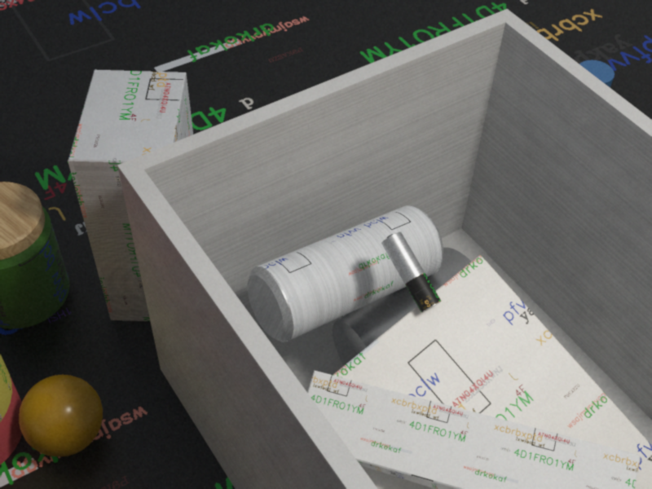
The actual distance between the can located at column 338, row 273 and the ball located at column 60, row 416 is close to 21.2 cm.
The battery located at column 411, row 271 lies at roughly 54.3 cm from the camera.
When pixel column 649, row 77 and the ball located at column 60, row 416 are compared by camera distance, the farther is pixel column 649, row 77.
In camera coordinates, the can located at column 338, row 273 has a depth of 58.1 cm.
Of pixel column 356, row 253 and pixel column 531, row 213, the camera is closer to pixel column 356, row 253.
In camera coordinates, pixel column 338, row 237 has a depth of 60.2 cm.
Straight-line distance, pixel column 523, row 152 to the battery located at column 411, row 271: 17.9 cm.
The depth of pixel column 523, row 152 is 66.7 cm.
